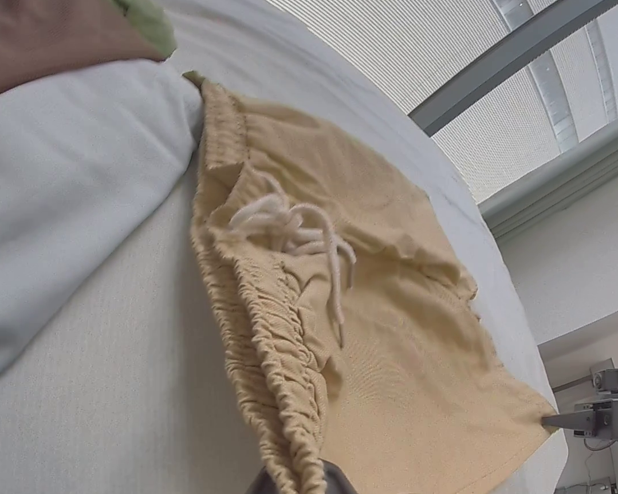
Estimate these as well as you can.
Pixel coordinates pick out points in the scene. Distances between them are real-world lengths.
| the spot at pixel (292, 356) ↔ the spot at pixel (130, 388) distance | 74 mm |
| the spot at pixel (292, 356) depth estimate | 94 mm |
| the spot at pixel (86, 133) depth from viewpoint | 124 mm |
| viewer distance to the spot at pixel (107, 82) | 144 mm |
| the spot at pixel (130, 388) observed depth | 103 mm |
| the spot at pixel (246, 323) z-depth | 98 mm |
| range to the spot at pixel (284, 334) | 97 mm |
| the spot at pixel (284, 334) ↔ the spot at pixel (86, 133) distance | 137 mm |
